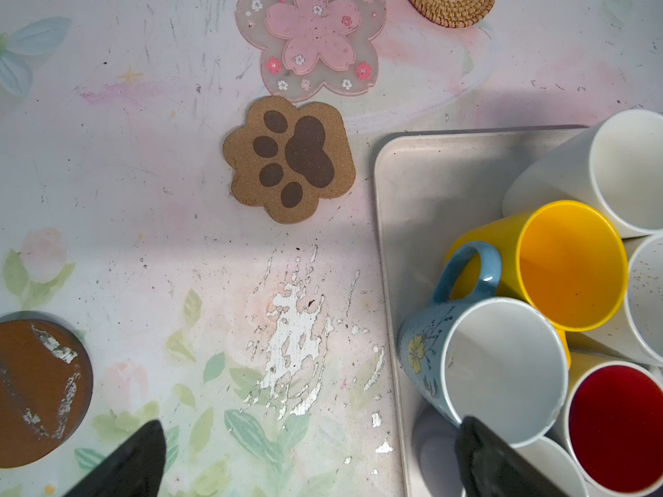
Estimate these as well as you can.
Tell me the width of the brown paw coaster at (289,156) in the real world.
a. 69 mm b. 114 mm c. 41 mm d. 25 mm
b.
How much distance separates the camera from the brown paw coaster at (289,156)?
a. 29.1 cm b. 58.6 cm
a.
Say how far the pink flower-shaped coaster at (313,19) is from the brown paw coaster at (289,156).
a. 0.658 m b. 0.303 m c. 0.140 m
c.
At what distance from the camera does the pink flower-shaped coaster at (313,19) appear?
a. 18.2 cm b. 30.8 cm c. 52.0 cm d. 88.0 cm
b.
